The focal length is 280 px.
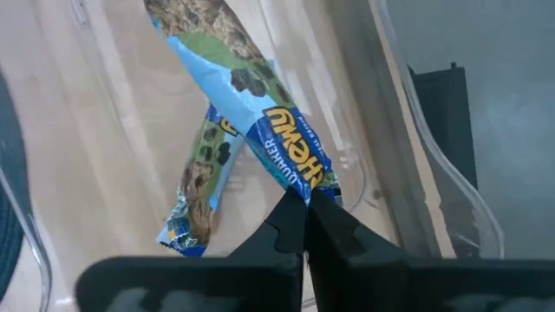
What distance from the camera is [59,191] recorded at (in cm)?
20.0

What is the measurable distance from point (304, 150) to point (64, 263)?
0.211m

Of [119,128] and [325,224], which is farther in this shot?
[119,128]

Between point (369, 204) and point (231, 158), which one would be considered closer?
point (231, 158)

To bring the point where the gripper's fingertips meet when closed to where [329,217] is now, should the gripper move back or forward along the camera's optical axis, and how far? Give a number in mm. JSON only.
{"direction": "back", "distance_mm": 31}

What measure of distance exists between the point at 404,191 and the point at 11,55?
285mm

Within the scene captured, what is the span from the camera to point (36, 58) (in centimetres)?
19.3

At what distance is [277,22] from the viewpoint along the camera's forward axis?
186mm

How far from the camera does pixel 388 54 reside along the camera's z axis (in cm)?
16.1

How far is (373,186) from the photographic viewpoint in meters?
0.193

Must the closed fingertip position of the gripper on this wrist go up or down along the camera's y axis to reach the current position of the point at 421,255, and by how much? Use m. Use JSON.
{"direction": "down", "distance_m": 0.049}

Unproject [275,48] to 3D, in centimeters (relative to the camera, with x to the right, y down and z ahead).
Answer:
(-0.1, -7.2, 18.8)

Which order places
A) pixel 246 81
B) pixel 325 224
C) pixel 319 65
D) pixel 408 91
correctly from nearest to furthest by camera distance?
pixel 325 224
pixel 246 81
pixel 408 91
pixel 319 65

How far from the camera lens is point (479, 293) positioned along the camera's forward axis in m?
0.034

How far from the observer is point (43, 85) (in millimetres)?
194

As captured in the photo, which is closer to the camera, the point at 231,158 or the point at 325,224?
the point at 325,224

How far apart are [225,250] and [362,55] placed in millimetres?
162

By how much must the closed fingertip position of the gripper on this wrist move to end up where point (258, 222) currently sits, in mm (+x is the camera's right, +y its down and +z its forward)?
(-23, 29, 88)

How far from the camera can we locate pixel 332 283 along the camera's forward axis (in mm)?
71

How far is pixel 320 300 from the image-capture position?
8.3cm

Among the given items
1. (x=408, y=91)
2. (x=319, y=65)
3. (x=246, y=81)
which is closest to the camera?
(x=246, y=81)

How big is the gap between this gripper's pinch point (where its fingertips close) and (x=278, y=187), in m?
0.087

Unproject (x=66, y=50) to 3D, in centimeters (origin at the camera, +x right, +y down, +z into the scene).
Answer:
(-14.6, -7.3, 19.2)

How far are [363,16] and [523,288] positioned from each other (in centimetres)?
16.9

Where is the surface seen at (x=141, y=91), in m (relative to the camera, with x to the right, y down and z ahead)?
(-0.094, -0.044, 0.193)

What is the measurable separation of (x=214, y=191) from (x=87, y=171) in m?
0.102

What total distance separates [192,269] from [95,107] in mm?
205
